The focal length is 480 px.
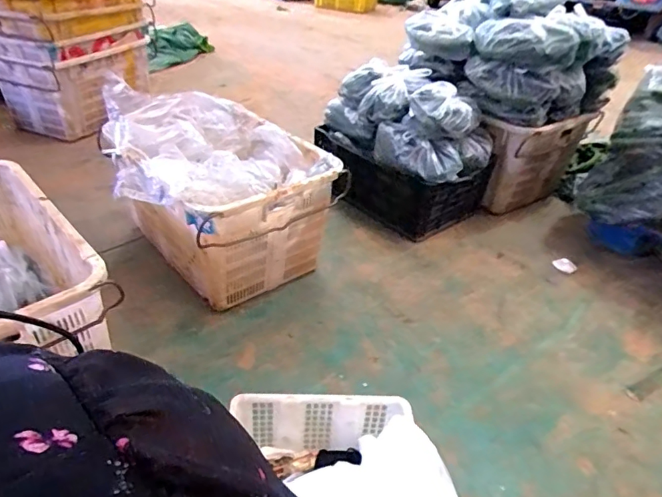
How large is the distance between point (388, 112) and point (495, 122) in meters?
0.39

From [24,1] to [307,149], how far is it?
3.807ft

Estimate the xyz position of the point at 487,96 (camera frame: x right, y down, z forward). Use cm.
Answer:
(53.5, -52.2, 173.9)

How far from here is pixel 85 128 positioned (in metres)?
2.07

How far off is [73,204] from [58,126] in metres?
0.56

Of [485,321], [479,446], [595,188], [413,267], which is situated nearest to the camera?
[479,446]

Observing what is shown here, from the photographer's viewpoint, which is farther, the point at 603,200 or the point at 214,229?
the point at 603,200

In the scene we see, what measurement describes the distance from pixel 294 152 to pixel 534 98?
0.88m

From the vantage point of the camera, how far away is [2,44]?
1782mm

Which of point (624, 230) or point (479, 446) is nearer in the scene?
point (479, 446)

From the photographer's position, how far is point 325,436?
3.192ft

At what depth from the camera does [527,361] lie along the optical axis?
4.142 feet

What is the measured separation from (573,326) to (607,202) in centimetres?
48.6

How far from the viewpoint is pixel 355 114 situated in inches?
71.04

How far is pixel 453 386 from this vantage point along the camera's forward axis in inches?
45.67

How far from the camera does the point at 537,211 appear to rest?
1983 millimetres

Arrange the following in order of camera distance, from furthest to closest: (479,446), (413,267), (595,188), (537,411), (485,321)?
(595,188), (413,267), (485,321), (537,411), (479,446)

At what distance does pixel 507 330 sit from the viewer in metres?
1.36

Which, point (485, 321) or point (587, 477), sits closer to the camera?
point (587, 477)

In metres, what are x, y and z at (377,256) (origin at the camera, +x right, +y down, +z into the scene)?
(0.153, 0.029, 1.629)

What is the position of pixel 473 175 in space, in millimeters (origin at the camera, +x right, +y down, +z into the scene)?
(493, -250, 1730)

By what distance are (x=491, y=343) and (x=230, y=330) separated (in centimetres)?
70.0

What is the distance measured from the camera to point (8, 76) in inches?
72.82
